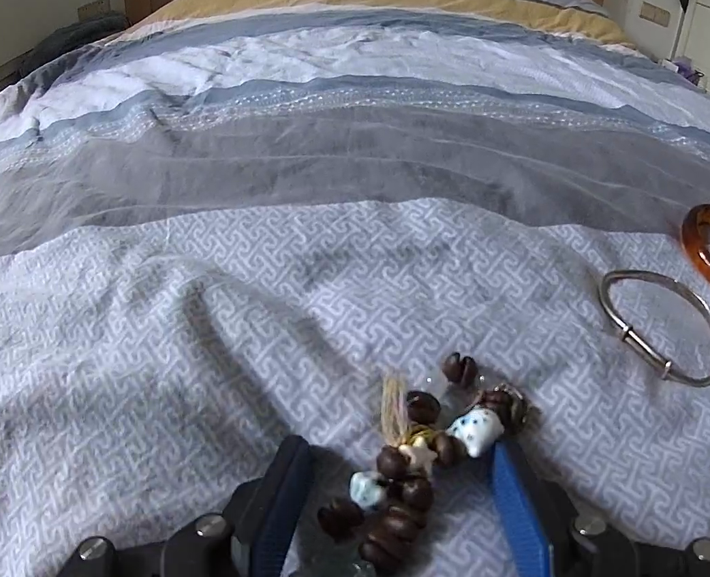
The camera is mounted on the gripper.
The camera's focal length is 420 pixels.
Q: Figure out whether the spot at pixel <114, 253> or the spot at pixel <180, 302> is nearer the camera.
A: It looks like the spot at pixel <180, 302> is nearer.
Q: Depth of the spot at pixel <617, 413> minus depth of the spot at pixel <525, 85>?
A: That's about -27.9 centimetres.
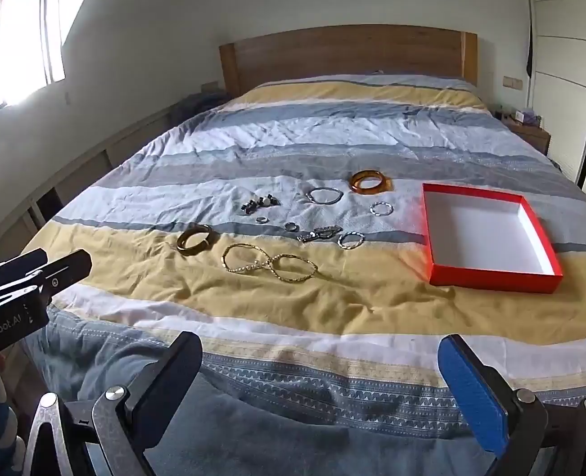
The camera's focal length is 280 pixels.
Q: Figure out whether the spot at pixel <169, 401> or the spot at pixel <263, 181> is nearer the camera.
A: It looks like the spot at pixel <169, 401> is nearer.
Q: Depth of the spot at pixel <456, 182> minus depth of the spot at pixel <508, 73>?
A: That's about -78.6 centimetres.
